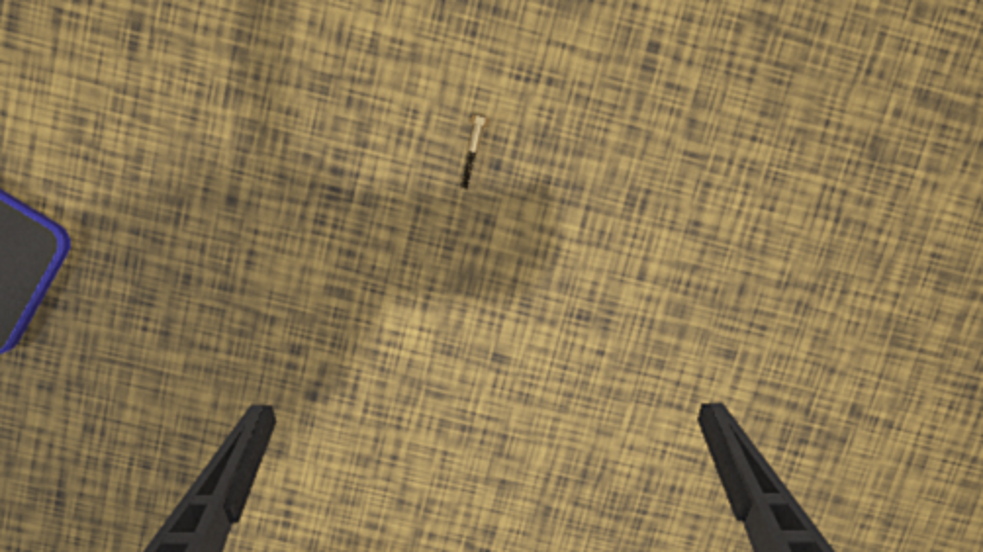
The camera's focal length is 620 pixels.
Should the end effector go left or right so it's aligned with the spot at pixel (x=709, y=341)? Tell me briefly.

Hmm, right.

Give me the fingertip distance to the bolt at (x=472, y=147). Tell me briefly.

About 7.0 inches straight-line.

What forward advance puts the fingertips level with the spot at pixel (x=709, y=341)? Tell me briefly.

5.6 inches in the pointing direction.

